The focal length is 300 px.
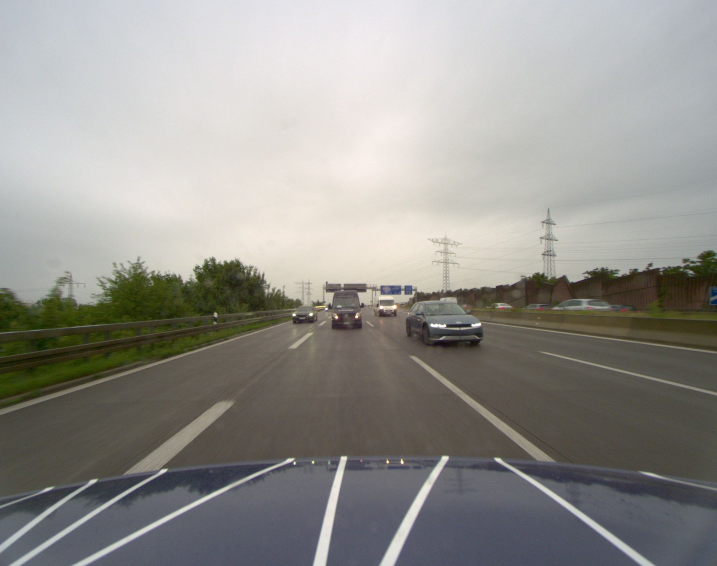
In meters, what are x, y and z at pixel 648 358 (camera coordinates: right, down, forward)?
(7.64, 2.03, 8.19)

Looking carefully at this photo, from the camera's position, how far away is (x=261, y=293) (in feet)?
121

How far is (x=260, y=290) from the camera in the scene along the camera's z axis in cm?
3681

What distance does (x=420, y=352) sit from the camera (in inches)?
386

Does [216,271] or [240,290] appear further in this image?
[216,271]

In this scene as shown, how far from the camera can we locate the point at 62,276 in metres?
8.85

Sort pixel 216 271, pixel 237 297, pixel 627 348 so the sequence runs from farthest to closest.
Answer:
1. pixel 216 271
2. pixel 237 297
3. pixel 627 348

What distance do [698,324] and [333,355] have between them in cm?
1097

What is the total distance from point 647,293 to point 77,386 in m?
45.2

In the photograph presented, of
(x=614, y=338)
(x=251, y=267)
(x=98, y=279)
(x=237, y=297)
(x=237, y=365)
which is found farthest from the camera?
(x=251, y=267)

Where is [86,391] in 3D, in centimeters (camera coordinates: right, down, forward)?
(-577, 228, 589)

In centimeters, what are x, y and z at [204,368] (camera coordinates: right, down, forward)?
(-433, 237, 798)

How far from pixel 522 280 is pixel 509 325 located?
41835mm

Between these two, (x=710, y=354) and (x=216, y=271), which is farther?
(x=216, y=271)

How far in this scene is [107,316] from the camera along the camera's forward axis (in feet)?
51.4

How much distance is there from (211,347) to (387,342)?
23.8 ft

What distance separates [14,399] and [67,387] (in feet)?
3.29

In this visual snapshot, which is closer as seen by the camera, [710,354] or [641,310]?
[710,354]

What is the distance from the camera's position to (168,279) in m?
30.2

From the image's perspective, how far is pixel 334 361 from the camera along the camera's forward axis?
8714mm

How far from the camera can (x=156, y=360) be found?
8988mm

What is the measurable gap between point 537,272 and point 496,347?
192 ft

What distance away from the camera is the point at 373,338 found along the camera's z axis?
1387 centimetres
